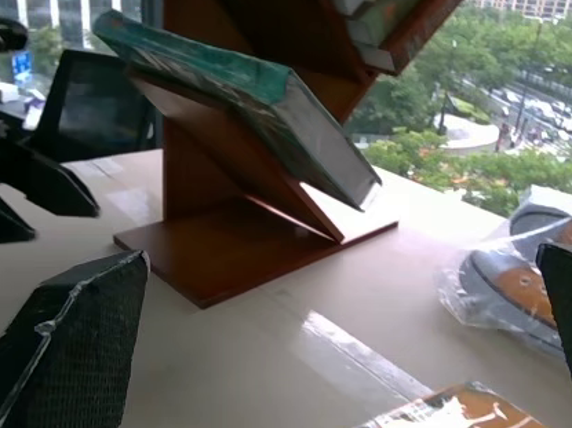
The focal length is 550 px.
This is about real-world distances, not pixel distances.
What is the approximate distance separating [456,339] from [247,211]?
266 mm

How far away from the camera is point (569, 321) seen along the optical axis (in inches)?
3.57

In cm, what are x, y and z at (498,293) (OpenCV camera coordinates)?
(16.8, 6.3, 42.8)

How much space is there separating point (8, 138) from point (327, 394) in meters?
0.250

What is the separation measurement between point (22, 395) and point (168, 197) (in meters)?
0.501

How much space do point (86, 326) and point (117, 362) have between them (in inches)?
0.52

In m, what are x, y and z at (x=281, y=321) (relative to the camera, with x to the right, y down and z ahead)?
(-0.003, 0.085, 0.433)

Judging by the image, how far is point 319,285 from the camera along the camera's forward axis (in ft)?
1.590

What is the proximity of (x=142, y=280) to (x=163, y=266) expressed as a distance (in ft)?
1.280

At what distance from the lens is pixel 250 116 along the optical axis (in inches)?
14.51

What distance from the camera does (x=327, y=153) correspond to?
14.05 inches

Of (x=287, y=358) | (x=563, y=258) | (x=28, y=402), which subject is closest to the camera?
(x=28, y=402)

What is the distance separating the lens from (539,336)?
1.315 ft

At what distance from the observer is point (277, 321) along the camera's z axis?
433mm

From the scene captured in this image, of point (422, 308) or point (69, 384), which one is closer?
point (69, 384)

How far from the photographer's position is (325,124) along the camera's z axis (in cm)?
34.0

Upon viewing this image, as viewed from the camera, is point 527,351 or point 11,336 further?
point 527,351

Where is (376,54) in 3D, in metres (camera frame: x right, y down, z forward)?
(0.068, -0.120, 0.406)

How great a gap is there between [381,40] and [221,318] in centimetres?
24.5

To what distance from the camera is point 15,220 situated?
0.268m

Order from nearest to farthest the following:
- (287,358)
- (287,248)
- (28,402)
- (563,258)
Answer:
1. (28,402)
2. (563,258)
3. (287,358)
4. (287,248)

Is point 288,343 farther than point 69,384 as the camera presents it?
Yes

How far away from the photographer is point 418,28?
395mm
